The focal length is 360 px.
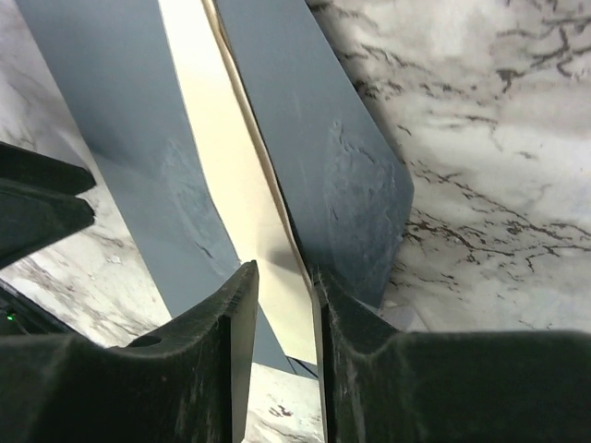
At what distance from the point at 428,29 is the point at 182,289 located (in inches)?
7.38

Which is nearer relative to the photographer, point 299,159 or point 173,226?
point 299,159

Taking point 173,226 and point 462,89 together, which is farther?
point 173,226

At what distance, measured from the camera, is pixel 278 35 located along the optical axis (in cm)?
11.3

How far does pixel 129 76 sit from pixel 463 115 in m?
0.133

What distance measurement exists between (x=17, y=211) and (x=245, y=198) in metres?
0.090

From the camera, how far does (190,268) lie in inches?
7.99

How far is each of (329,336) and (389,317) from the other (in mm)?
80

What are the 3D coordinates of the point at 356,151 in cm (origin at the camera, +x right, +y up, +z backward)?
(1.9, 2.4, -11.9)

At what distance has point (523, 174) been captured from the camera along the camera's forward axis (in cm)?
9.9

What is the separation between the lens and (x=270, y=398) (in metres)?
0.235

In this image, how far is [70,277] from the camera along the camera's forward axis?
12.06 inches

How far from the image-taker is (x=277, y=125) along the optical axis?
0.424 feet

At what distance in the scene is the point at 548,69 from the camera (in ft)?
0.282

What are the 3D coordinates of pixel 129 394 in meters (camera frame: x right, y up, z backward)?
(-0.021, -0.022, -0.045)

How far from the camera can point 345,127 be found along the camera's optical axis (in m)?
0.117

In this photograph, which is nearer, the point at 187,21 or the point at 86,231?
the point at 187,21
